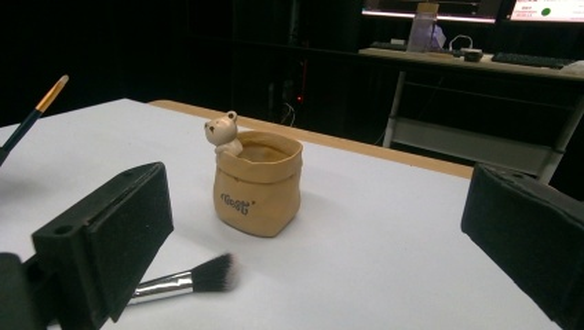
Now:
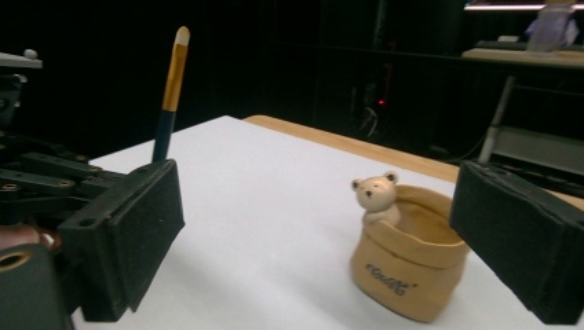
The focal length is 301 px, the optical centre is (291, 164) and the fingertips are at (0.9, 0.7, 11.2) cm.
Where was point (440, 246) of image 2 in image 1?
[264, 164]
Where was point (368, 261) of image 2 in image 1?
[221, 191]
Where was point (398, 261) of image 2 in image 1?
[240, 184]
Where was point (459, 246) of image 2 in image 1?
[279, 163]
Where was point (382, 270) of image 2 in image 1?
[230, 195]
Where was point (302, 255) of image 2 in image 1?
[176, 202]
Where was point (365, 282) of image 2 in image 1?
[223, 212]
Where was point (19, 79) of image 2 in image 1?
out of view
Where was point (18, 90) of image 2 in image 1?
out of view
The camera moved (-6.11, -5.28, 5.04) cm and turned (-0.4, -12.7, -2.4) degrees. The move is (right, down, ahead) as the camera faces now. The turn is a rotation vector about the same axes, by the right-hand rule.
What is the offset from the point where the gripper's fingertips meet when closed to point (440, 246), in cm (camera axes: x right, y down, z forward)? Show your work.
Same point in image 1: (264, 164)
Lens distortion: small
Corrected for the turn = (264, 164) rotated by (0.4, 12.7, 2.4) degrees = (331, 162)
Shift in x = 331 − 440 = -109 px
Pixels from centre = 331 − 291 = 40 px
Depth = (focal length × move right − pixels from centre × move ahead) / shift = (301 × (-6.11) − 40 × 5.04) / (-109) = (-1839.11 − 201.6) / (-109) = -2040.71 / (-109) = 18.7 cm
Right of the camera = (x − centre x) × depth / focal length = (440 − 291) × 18.7 / 301 = 9.3 cm
Down from the camera = (y − centre y) × depth / focal length = (246 − 164) × 18.7 / 301 = 5.1 cm
Offset = (right, down, depth) − fingertips = (9.3, 5.1, 18.7) − (0.9, 0.7, 11.2) = (8.4, 4.4, 7.5) cm
If I closed now, would that point be between the fingertips? no
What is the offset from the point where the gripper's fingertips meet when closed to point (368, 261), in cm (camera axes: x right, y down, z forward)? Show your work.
Same point in image 1: (221, 191)
Lens distortion: small
Corrected for the turn = (221, 191) rotated by (0.4, 12.7, 2.4) degrees = (288, 187)
Shift in x = 288 − 368 = -80 px
Pixels from centre = 288 − 291 = -3 px
Depth = (focal length × move right − pixels from centre × move ahead) / shift = (301 × (-6.11) − (-3) × 5.04) / (-80) = (-1839.11 − (-15.12)) / (-80) = -1823.99 / (-80) = 22.8 cm
Right of the camera = (x − centre x) × depth / focal length = (368 − 291) × 22.8 / 301 = 5.8 cm
Down from the camera = (y − centre y) × depth / focal length = (261 − 164) × 22.8 / 301 = 7.3 cm
Offset = (right, down, depth) − fingertips = (5.8, 7.3, 22.8) − (0.9, 0.7, 11.2) = (4.9, 6.6, 11.6) cm
If I closed now, would that point be between the fingertips? no
